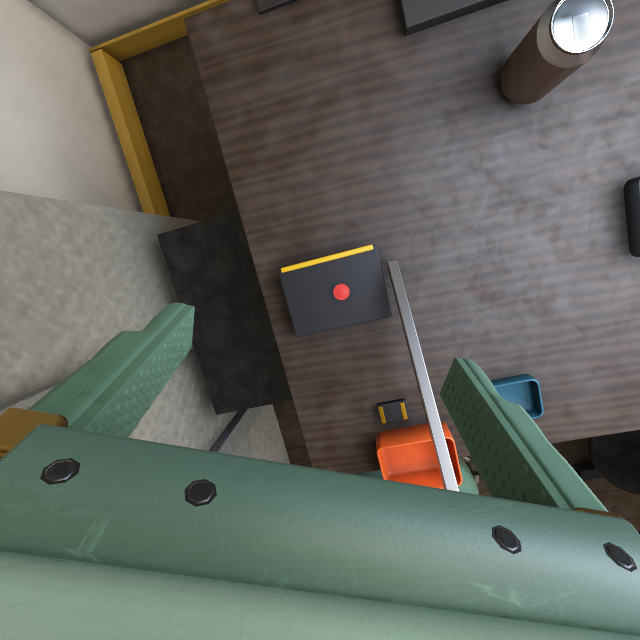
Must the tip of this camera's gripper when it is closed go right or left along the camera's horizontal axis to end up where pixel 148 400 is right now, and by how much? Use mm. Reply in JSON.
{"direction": "left", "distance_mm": 56}

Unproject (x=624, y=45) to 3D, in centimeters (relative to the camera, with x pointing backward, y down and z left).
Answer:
(-42.0, -32.6, -36.2)

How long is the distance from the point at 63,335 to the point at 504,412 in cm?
60.8

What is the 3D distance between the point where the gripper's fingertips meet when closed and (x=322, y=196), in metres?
0.389

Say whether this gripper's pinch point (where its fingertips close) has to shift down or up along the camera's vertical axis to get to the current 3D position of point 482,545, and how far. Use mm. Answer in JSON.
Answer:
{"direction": "down", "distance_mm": 22}

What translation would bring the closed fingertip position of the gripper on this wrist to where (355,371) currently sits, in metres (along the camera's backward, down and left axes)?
(-0.389, 0.065, -0.053)

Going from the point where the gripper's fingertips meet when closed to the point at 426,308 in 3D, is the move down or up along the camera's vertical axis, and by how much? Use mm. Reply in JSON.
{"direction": "up", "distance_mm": 30}

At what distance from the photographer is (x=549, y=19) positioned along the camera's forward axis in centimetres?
32.9

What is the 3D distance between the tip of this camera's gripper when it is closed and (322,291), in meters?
0.343

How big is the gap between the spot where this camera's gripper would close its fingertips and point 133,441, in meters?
0.098

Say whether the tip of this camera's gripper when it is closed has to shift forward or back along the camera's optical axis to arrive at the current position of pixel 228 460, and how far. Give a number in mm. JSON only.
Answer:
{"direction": "back", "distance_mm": 91}

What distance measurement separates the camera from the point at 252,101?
0.479m

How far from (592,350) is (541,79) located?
353 mm

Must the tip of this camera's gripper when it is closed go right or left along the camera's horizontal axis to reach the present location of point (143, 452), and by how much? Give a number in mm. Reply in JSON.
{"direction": "left", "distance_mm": 31}

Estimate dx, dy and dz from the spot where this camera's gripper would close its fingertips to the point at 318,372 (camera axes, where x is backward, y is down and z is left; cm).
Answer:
(-39.6, 6.8, 0.4)

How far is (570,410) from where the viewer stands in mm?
515

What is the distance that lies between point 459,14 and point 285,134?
0.822 feet

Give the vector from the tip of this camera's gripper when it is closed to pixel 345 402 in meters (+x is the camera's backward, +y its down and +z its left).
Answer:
(-0.401, 0.115, -0.038)

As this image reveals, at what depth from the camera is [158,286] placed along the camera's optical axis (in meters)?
0.796

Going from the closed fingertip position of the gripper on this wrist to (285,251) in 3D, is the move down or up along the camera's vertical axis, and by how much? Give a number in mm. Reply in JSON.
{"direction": "up", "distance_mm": 114}
